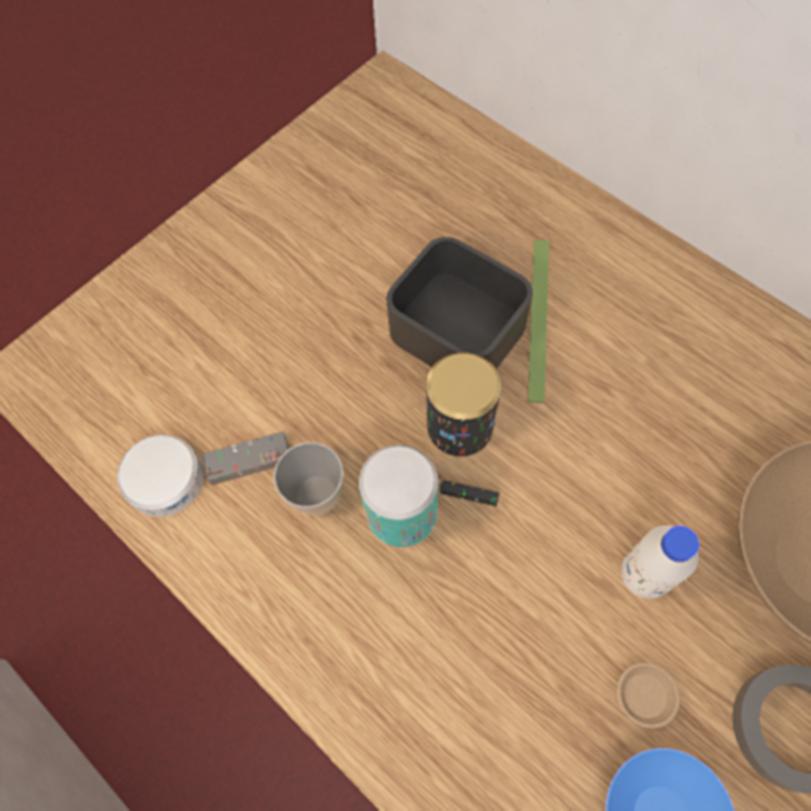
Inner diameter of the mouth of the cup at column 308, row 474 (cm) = 6.6
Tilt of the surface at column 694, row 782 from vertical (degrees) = 46
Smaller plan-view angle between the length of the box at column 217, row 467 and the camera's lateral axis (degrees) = 17
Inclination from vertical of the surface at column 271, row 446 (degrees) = 90
